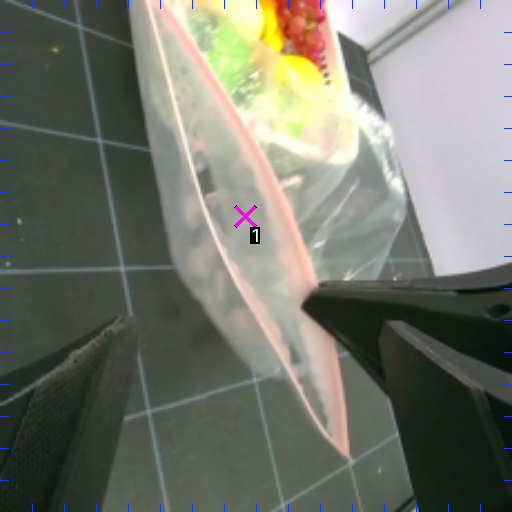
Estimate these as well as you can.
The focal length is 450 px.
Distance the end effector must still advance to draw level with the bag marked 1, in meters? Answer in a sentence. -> The forward distance from the fingertips along the gripper's axis to the bag marked 1 is 0.06 m.
